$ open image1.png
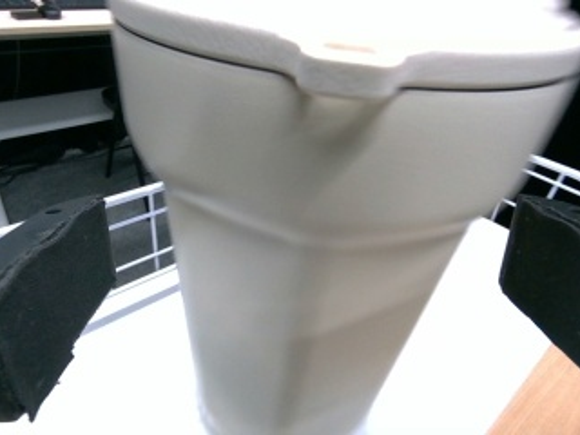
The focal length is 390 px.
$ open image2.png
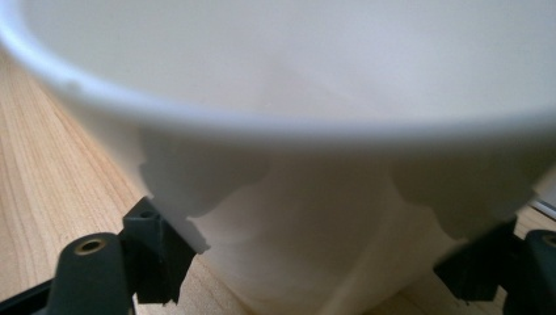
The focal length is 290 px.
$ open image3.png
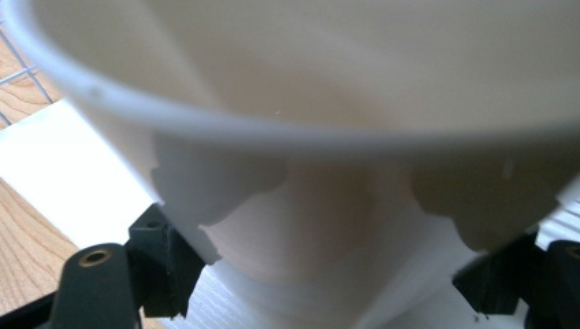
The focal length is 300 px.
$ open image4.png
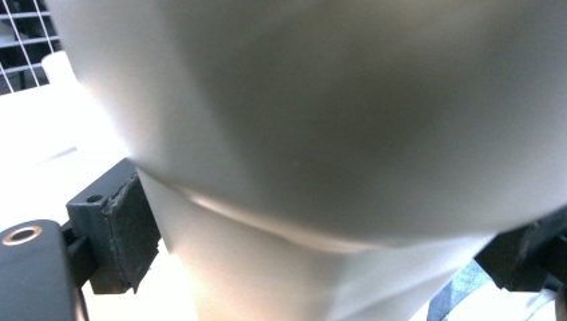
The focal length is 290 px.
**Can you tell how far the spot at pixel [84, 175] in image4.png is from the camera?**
0.295 meters

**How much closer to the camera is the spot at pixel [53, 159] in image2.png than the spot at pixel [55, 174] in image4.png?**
0.142 meters

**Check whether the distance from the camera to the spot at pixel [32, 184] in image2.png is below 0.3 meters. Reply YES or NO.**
YES

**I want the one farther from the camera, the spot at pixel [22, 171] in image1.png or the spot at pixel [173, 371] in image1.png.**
the spot at pixel [22, 171] in image1.png

